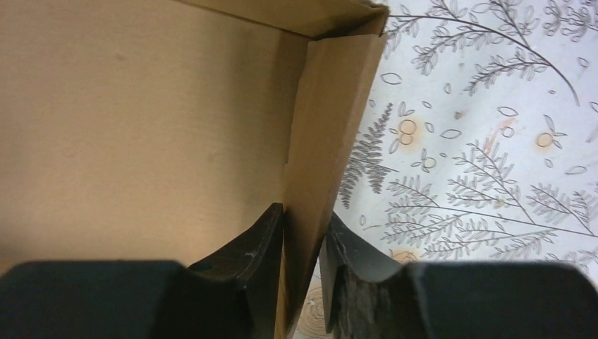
- Let me know the depth of the spot at pixel (53,234). Use centimeters. Roughly is fine.
- 17 centimetres
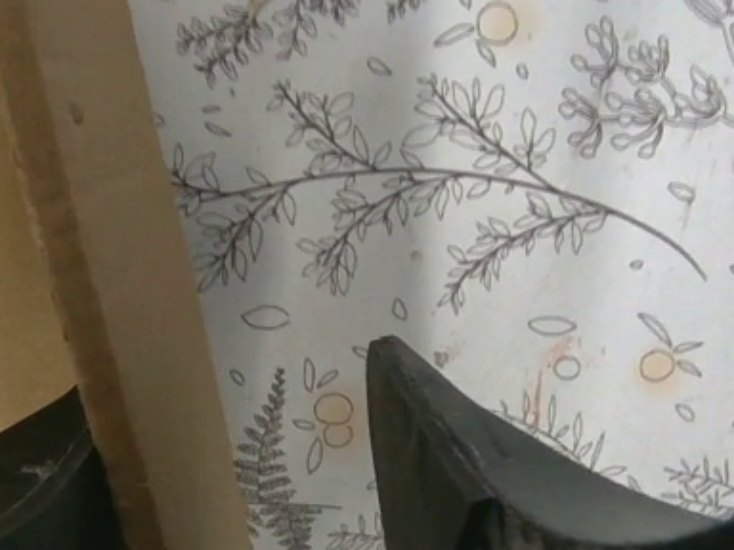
- Let me know the depth of the spot at pixel (360,417). Use centimeters. Roughly is fine.
- 19 centimetres
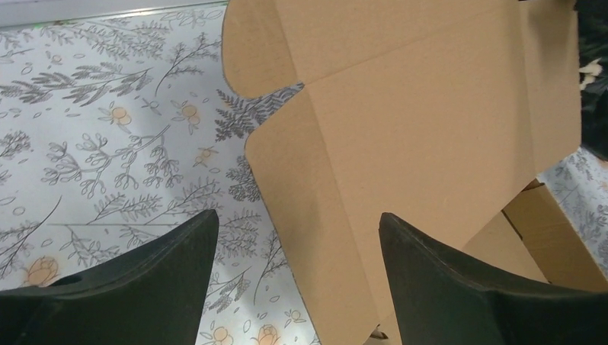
- Let me know the depth of the spot at pixel (148,207). Use centimeters. Roughly is fine.
- 27 centimetres
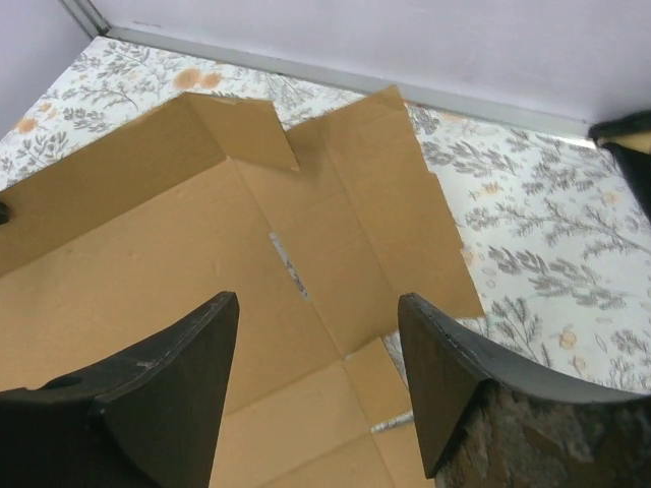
- Let me know the depth of the spot at pixel (643,370). Use centimeters. Roughly is fine.
- 31 centimetres
